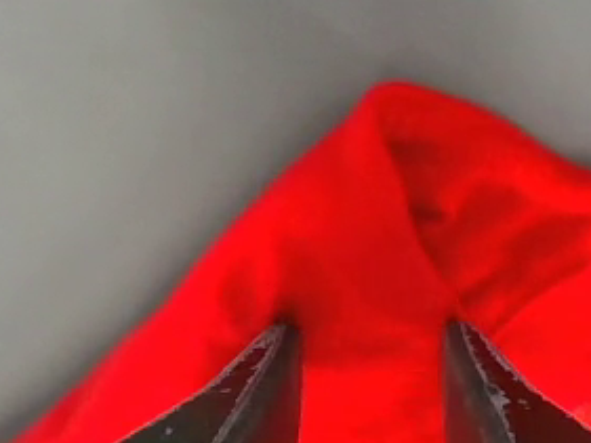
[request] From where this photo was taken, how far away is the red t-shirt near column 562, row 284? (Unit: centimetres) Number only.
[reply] 13.7
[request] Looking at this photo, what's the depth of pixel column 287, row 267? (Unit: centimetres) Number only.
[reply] 14.7
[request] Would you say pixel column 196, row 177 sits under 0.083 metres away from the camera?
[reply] nope
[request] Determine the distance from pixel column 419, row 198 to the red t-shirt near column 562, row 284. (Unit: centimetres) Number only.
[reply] 2.9
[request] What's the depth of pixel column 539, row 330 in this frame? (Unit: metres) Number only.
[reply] 0.142
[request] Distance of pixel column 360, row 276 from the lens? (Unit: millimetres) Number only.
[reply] 144
